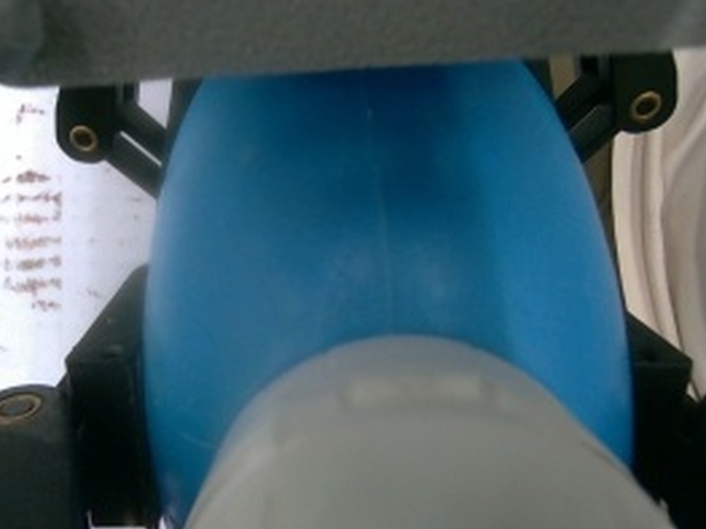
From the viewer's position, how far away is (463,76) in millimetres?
73

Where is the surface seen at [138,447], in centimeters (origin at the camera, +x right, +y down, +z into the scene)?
(-2.8, 2.4, 7.5)

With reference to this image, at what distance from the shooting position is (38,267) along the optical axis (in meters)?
0.286

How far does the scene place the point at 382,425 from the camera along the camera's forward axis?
2.07 inches

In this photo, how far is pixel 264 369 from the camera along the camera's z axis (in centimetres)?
6.5

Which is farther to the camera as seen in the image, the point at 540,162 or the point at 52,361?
the point at 52,361

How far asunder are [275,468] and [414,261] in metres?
0.027

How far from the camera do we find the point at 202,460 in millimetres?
67

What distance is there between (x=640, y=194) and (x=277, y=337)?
0.360 meters

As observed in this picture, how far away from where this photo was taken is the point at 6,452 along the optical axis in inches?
2.37

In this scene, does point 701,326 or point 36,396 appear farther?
point 701,326

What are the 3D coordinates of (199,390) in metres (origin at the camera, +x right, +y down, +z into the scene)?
(-0.018, 0.015, 0.068)

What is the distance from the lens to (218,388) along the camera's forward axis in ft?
0.219

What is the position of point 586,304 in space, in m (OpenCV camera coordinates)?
(0.028, 0.005, 0.074)

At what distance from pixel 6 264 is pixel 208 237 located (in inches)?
10.56

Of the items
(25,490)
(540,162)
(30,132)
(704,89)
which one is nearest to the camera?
(25,490)

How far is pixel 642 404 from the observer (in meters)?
0.080

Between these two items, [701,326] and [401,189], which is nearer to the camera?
[401,189]

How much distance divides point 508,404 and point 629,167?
0.358 metres

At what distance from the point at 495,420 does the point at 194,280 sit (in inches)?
1.49

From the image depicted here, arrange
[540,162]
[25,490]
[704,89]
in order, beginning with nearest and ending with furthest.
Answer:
[25,490]
[540,162]
[704,89]

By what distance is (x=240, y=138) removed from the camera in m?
0.071

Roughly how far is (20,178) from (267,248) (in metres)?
0.270
